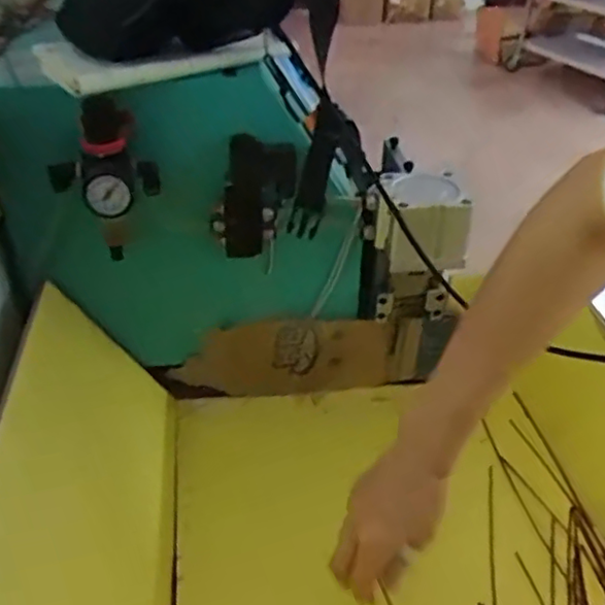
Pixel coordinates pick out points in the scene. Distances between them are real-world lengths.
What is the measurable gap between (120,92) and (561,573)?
22.08 inches

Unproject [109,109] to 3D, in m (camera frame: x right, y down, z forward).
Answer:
(-0.154, -0.154, 0.533)

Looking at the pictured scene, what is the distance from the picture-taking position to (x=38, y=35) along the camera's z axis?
634 mm

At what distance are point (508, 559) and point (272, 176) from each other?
1.352ft

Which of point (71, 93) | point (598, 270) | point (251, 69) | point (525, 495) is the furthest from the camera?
point (525, 495)

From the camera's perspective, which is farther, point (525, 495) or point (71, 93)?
point (525, 495)

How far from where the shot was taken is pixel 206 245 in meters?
0.674

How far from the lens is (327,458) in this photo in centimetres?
74.5

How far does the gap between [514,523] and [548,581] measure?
6.6 cm

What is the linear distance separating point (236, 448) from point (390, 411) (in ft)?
0.601

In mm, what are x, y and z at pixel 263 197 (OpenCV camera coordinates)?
(-36, -97, 620)

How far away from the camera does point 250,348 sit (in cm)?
72.9

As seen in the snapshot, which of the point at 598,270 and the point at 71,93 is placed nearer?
the point at 598,270

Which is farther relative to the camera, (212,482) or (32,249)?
(212,482)

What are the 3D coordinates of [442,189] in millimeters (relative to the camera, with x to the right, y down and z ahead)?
(132, -106, 637)

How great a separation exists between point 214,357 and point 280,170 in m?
0.227

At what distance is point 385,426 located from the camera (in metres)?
0.768

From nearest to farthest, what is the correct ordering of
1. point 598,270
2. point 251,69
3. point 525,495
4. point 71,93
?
point 598,270 < point 71,93 < point 251,69 < point 525,495

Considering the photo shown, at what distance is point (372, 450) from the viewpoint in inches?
29.76

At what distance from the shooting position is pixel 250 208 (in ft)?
2.026

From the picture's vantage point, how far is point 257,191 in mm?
612

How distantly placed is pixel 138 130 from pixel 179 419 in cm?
32.0

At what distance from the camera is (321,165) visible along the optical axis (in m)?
0.609
